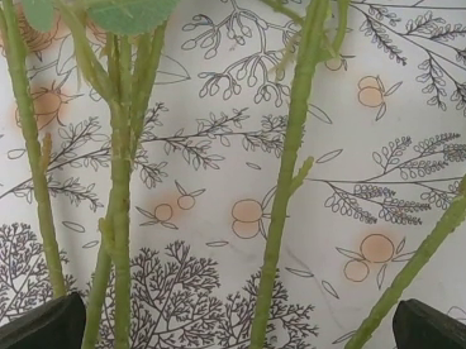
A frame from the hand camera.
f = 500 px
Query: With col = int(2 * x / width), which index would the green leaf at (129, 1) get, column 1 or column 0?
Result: column 0
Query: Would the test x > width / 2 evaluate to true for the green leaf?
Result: no
